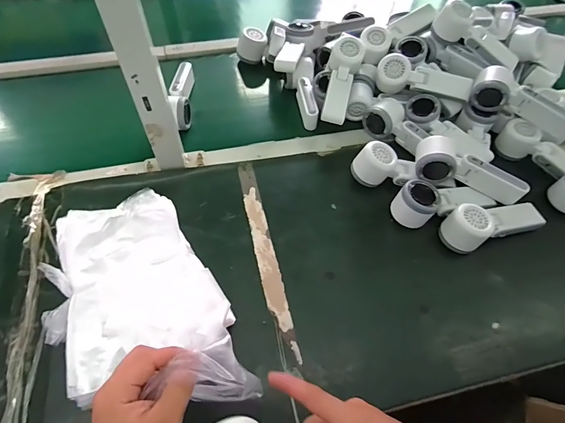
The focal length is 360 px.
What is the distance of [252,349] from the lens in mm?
443

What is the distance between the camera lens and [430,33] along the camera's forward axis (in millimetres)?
684

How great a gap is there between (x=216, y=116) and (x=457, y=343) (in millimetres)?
711

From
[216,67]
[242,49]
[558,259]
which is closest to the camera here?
[558,259]

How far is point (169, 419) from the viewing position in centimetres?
28.5

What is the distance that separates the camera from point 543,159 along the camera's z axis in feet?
1.995

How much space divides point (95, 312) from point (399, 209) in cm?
43.1

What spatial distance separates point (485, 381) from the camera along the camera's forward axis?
432 mm

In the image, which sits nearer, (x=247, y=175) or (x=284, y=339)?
(x=284, y=339)

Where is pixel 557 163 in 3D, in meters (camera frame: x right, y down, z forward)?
(0.455, -0.080, 0.596)

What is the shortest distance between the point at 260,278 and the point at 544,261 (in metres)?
0.408

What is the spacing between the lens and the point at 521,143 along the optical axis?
62.3 cm

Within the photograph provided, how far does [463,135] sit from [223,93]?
543mm

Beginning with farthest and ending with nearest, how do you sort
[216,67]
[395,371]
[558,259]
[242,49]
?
[216,67] > [242,49] > [558,259] > [395,371]

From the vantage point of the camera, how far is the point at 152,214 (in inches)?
19.17

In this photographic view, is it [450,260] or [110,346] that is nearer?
[110,346]

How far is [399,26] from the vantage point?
695 millimetres

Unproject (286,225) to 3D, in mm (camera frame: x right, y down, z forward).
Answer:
(6, 22, 542)

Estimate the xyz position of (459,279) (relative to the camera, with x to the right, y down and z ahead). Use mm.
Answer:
(259, 99, 526)

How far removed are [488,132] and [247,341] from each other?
55.2 centimetres

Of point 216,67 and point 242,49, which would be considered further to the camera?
point 216,67

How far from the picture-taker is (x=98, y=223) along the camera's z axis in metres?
0.471

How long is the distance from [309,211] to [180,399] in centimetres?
32.6
